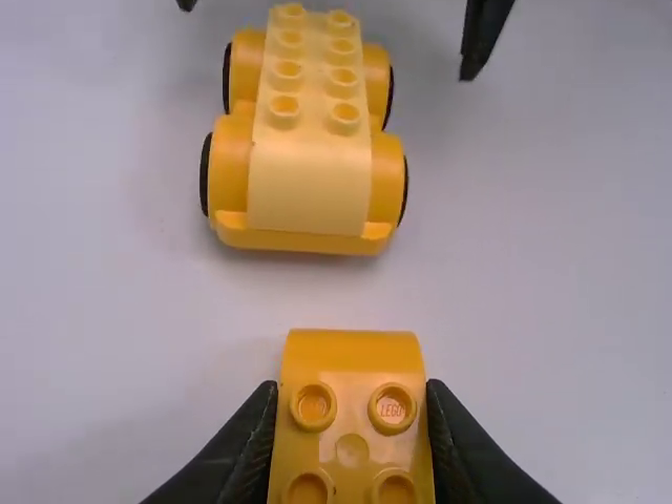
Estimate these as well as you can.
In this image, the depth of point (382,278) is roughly 13.7 cm.
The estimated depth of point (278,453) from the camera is 8.1 cm.
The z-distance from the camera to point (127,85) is 16.5 cm.
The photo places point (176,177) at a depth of 14.4 cm.
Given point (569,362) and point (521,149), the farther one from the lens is point (521,149).
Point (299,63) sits 12.1 cm from the camera.
